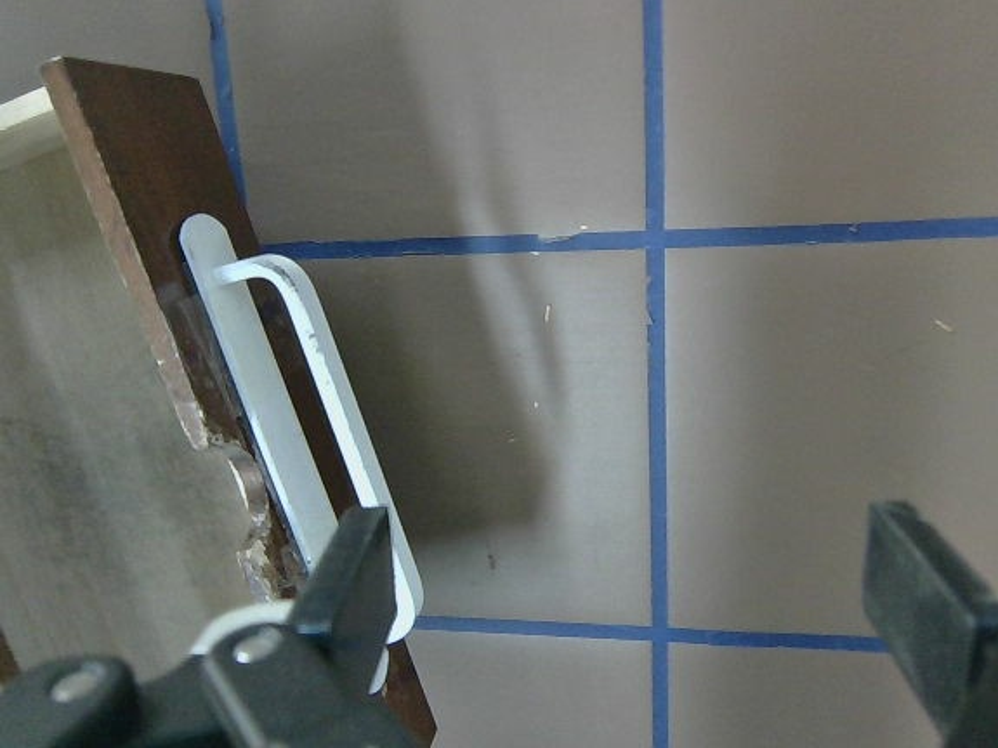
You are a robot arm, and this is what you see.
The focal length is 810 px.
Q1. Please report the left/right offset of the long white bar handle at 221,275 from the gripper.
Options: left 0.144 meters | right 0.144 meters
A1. left 0.144 meters

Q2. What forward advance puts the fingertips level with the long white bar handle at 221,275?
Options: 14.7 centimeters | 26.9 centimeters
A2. 14.7 centimeters

